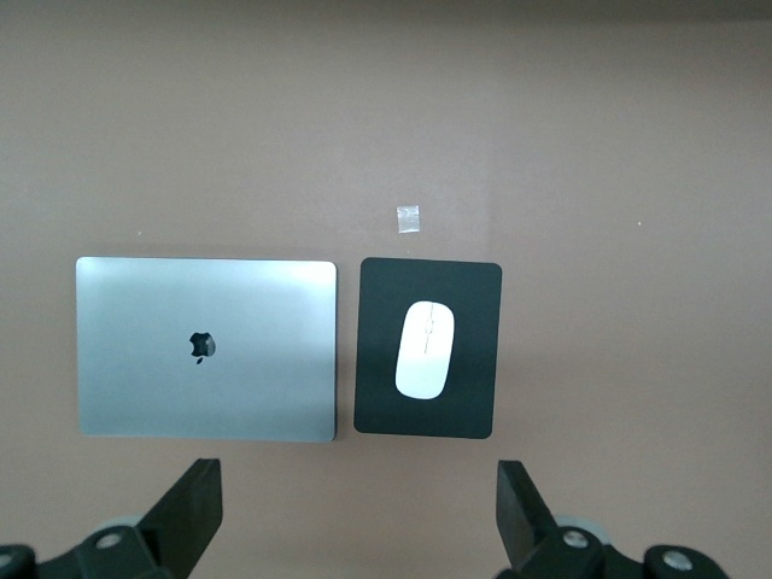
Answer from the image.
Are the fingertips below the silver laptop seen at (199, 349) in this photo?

yes

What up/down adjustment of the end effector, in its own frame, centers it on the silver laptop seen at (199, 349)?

1.4 inches down

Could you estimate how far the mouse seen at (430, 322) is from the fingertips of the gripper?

15.0 inches

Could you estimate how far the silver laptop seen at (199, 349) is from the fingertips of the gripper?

17.1 inches

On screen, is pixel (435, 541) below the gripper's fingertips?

yes

